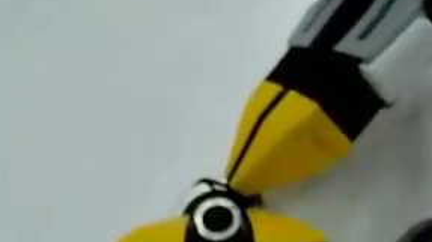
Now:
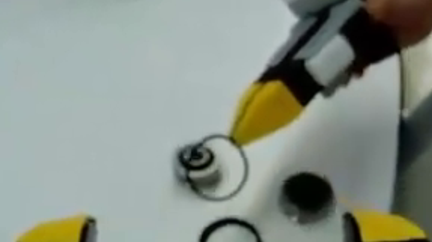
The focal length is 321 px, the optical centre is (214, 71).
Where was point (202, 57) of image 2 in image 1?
[201, 14]
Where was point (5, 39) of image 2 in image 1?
out of view
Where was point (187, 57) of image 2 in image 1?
[178, 16]
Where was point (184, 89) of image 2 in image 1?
[179, 70]
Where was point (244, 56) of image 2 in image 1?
[264, 6]
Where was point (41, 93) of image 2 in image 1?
out of view
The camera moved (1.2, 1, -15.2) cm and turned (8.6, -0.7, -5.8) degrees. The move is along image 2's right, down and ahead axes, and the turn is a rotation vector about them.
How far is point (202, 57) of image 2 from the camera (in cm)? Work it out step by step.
In image 1: (201, 14)
Lens distortion: small
With the camera's turn undone = (201, 14) rotated by (-8.6, 0.7, 5.8) degrees = (208, 62)
Disparity in x = 208 - 202 = 6 px, too small to triangulate
Depth by eye ~ 44.8 cm
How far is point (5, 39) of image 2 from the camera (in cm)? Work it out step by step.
In image 1: out of view, so can't triangulate
Depth by eye ~ 54.3 cm
